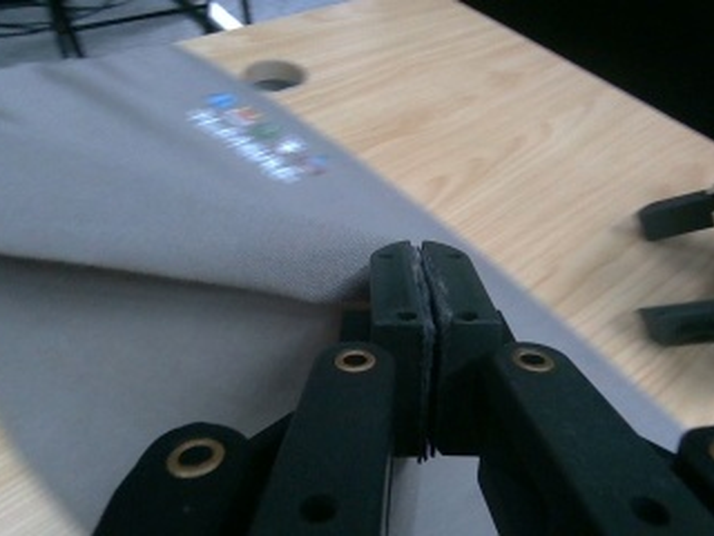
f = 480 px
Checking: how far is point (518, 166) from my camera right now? 33.5 centimeters
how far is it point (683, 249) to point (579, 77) 20.7 centimeters
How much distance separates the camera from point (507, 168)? 33.2 centimeters
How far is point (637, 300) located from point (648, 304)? 0.6 centimeters
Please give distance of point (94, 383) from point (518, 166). 28.6 centimeters
